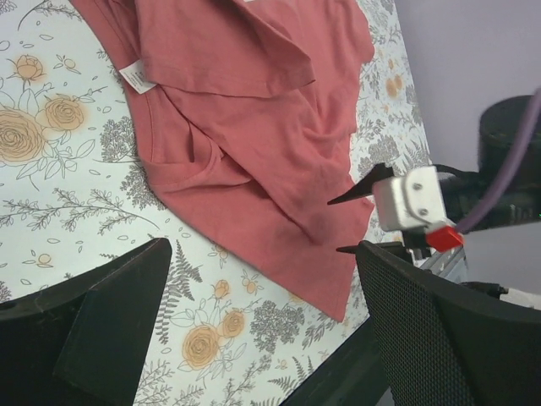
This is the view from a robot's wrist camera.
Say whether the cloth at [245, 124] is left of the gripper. yes
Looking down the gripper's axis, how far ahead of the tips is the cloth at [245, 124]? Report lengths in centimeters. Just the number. 21.5
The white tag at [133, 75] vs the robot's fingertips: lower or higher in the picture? higher
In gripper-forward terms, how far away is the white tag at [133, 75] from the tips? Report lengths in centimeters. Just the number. 19.7
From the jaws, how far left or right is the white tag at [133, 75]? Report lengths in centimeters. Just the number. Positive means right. -11.7
